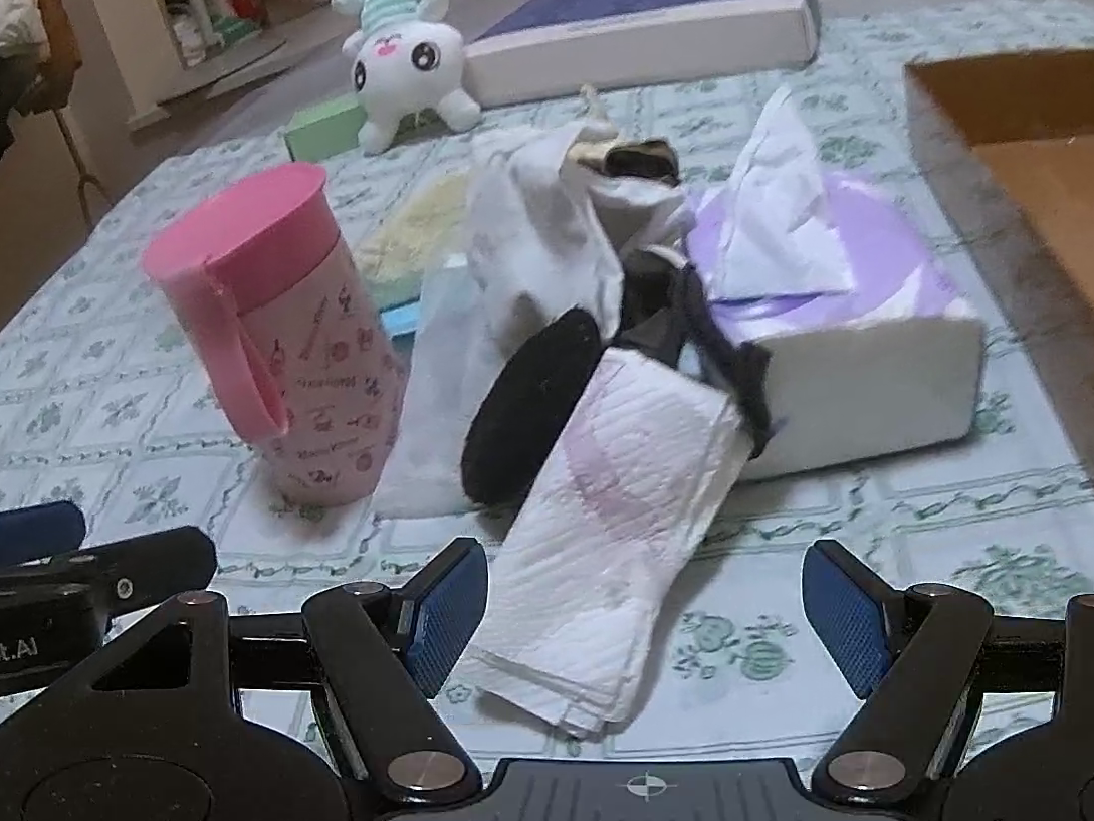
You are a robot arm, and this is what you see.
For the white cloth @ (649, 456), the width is 5.3cm.
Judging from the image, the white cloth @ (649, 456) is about 11.8cm long.
